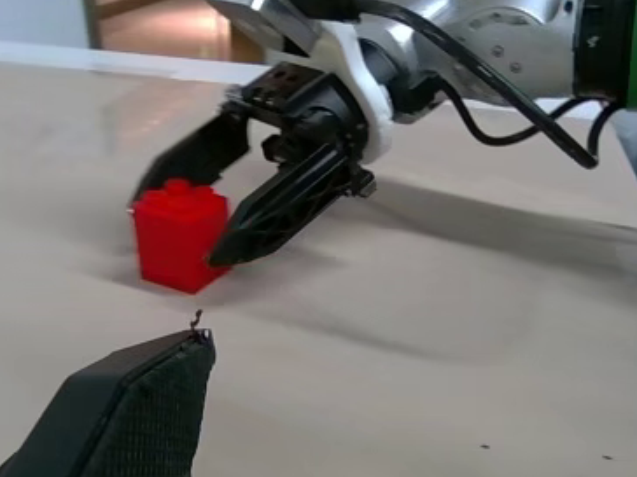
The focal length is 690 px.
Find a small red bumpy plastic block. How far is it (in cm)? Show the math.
Position in the image: (179, 217)
Edge pixels: (181, 180), (181, 289)
Apparent size = 289 - 180 = 109 px
Real size ~ 5.0 cm
Depth = focal length * real size / apparent size = 690 * 5.0 / 109 = 31.7 cm
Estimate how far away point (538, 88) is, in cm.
35.9
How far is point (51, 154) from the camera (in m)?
0.465
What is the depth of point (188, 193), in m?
0.318
